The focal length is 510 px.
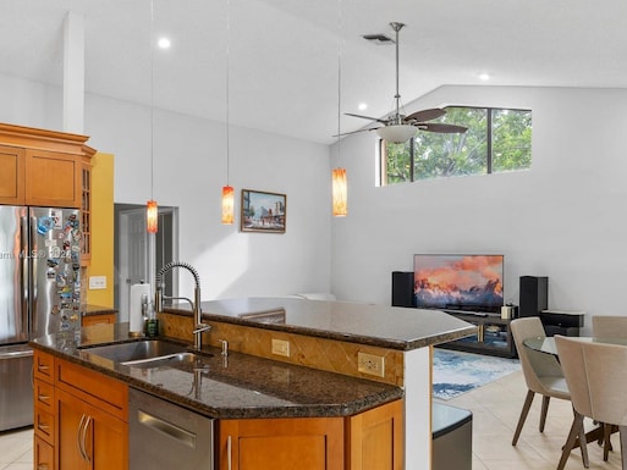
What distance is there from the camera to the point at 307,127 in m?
8.35

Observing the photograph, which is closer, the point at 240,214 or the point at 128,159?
the point at 128,159

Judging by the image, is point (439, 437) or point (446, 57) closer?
point (439, 437)

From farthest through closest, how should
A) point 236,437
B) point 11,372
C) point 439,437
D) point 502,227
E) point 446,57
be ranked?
point 502,227 > point 446,57 > point 11,372 > point 439,437 > point 236,437

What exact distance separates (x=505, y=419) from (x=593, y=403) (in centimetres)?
142

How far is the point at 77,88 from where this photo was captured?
475 cm

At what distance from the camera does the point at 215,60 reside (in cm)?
595

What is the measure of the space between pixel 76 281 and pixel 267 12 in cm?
319

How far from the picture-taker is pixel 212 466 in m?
1.63

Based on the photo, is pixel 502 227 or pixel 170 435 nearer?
pixel 170 435

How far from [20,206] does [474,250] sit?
5.91 m

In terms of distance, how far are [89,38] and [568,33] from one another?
14.8 ft

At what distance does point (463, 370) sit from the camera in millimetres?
6132

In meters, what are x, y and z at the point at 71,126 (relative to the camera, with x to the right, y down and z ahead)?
(-2.21, -0.99, 4.68)

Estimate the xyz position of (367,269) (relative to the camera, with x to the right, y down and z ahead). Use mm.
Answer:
(922, 594, 8809)

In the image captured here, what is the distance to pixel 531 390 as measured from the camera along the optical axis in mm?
3638

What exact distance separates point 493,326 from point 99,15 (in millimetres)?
5982

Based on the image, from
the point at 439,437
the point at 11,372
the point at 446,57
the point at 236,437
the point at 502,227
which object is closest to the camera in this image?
the point at 236,437

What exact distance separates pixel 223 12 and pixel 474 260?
15.4 feet

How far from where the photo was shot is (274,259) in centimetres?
834

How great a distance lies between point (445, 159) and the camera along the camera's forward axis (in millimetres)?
7987

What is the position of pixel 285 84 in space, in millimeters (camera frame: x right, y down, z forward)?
(-373, -1973, 6822)

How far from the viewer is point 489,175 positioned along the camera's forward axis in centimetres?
749
